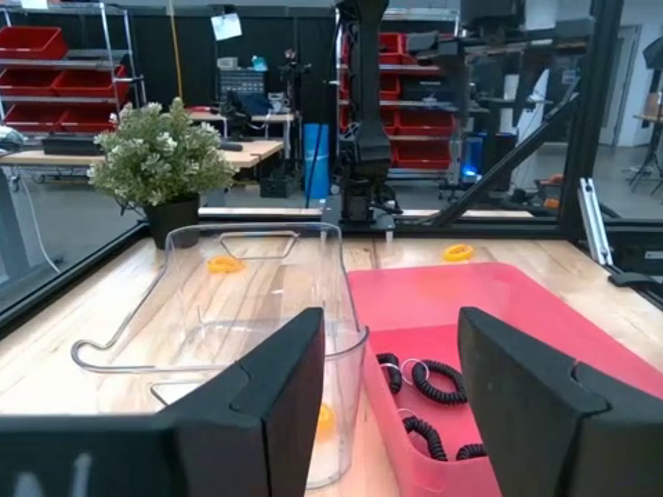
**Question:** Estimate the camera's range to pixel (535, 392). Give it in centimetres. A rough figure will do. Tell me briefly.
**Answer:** Estimated at 7 cm.

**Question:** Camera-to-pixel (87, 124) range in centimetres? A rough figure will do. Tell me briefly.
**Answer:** I'd say 370 cm.

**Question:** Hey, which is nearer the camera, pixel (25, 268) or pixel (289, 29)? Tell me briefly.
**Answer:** Pixel (25, 268), by the look of it.

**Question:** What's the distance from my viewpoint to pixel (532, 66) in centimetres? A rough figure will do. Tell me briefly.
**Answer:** Around 46 cm.

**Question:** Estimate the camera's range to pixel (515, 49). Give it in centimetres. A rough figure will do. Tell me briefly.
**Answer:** It's 46 cm away.

